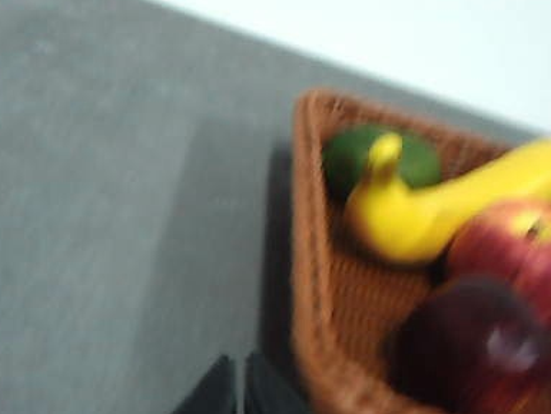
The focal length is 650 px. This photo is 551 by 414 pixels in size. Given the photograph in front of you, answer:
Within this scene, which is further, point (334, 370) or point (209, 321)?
point (209, 321)

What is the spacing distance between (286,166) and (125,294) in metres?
0.203

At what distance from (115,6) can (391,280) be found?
16.92 inches

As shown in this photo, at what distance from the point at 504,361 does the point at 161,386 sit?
0.143m

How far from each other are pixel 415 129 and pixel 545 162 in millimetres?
86

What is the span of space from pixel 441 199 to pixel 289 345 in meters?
0.135

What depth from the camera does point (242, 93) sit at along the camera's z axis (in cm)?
57.4

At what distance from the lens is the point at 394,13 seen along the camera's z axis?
70.4 cm

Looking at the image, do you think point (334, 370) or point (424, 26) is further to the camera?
point (424, 26)

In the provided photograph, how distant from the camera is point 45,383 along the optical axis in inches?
9.99

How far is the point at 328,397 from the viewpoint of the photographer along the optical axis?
223 mm

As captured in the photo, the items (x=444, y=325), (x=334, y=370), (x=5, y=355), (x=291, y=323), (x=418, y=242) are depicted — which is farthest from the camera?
(x=418, y=242)

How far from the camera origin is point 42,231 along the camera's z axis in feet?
1.072

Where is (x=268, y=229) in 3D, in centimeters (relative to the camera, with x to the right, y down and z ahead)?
(-0.4, 1.4, 40.1)

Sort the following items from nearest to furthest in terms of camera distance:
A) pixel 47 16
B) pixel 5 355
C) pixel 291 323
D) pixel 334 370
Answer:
pixel 334 370, pixel 5 355, pixel 291 323, pixel 47 16

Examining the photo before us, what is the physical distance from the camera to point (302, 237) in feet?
0.961

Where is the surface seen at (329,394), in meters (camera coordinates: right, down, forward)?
(0.019, 0.064, 0.223)

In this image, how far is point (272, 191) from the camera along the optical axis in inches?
17.42

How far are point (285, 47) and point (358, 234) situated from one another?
40.6cm

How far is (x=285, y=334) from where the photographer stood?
327mm

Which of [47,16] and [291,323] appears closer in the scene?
[291,323]

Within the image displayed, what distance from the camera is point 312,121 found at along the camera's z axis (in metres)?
0.402

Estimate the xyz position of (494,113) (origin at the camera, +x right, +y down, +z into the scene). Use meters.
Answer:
(0.252, -0.107, 0.770)
